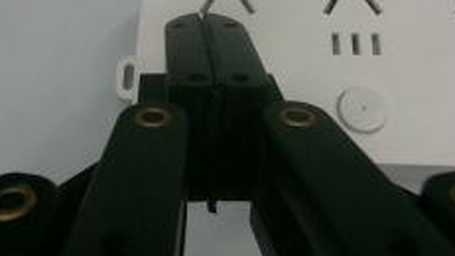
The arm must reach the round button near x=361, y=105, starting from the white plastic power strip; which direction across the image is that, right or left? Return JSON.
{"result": "left"}

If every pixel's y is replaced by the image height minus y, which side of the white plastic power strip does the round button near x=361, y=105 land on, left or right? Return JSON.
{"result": "left"}

